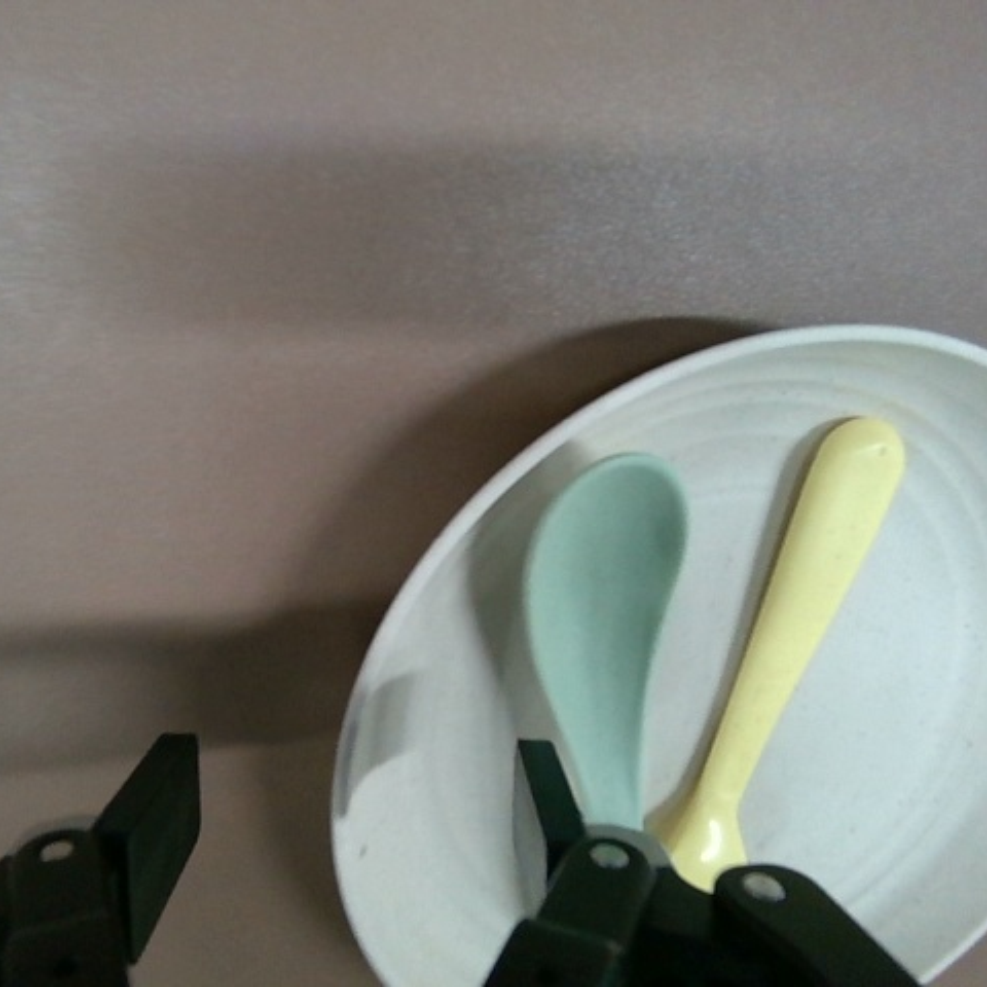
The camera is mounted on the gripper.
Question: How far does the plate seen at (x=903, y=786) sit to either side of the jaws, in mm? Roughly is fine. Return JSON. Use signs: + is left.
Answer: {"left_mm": -153}

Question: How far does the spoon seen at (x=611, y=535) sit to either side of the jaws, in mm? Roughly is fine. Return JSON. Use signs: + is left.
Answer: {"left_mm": -54}

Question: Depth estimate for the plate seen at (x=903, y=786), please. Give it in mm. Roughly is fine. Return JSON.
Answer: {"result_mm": 226}

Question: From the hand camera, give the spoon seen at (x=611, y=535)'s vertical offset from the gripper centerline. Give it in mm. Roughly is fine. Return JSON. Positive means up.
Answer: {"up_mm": 55}

